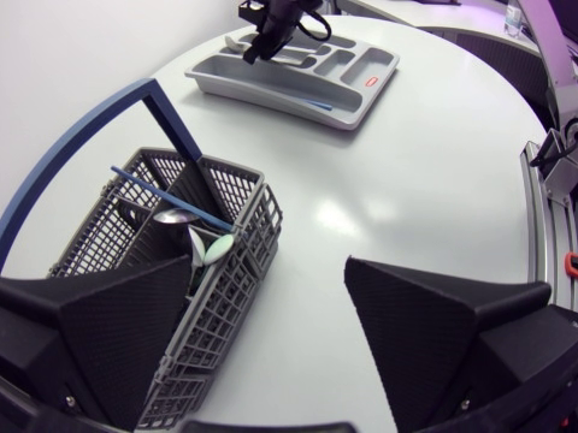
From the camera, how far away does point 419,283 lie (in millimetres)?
69

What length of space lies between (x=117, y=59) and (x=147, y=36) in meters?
0.118

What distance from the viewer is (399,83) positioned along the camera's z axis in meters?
0.461

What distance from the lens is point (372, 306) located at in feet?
0.307

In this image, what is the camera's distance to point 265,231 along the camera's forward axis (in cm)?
23.2

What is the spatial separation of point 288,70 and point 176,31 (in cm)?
48.9

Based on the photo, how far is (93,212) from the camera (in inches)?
8.28

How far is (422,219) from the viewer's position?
305mm

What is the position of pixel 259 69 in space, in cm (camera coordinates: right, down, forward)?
(-5.3, -28.0, 46.4)

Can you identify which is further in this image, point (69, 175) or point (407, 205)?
point (69, 175)

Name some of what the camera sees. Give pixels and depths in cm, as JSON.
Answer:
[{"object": "basket", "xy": [237, 260], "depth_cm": 19.7}]

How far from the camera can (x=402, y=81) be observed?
464 millimetres

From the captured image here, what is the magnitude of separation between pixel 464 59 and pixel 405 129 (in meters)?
0.408

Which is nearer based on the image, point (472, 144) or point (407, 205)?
point (407, 205)

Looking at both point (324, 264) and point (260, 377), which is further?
point (324, 264)

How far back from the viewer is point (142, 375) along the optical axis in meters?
0.068

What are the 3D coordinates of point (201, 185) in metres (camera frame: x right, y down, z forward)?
(-0.083, -0.029, 0.249)

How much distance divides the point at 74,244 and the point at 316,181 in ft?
0.952
